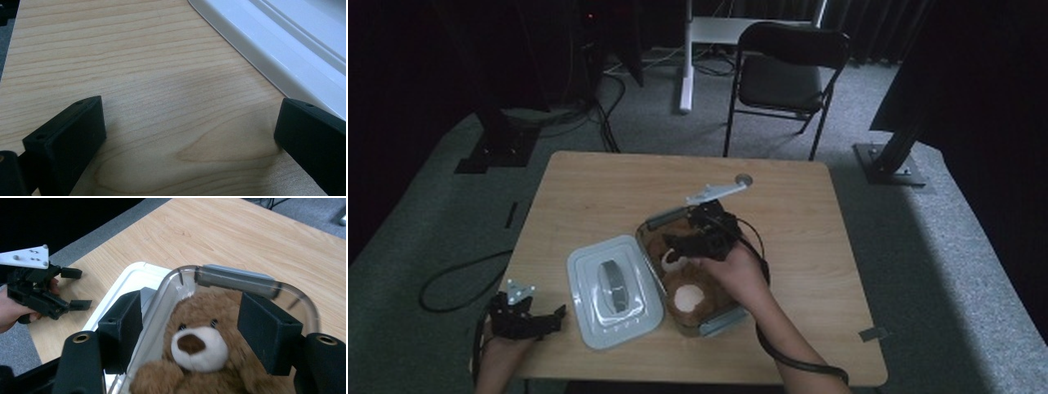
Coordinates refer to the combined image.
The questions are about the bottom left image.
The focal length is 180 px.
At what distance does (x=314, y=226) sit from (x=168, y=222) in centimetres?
122.1

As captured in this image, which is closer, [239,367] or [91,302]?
[239,367]

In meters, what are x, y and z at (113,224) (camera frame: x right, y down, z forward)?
(-0.500, -0.616, 1.511)

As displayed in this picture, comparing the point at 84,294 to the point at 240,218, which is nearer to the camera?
the point at 84,294

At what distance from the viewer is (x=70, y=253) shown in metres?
1.389

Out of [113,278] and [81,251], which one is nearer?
[113,278]

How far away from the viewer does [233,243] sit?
399mm

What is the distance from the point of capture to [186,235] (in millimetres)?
434

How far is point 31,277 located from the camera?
28.4cm

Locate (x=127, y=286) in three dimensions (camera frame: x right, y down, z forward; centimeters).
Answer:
(-9.5, -2.1, 37.8)

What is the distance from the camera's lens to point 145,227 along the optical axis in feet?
1.544

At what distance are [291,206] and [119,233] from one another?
1421 millimetres

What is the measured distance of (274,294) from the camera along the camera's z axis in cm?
19.5

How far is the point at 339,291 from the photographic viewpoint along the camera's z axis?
310mm

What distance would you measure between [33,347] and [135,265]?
3.317ft

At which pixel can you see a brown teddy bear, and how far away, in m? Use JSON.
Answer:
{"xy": [200, 348], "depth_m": 0.180}

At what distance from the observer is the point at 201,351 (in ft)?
0.588

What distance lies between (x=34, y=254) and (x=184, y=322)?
271mm
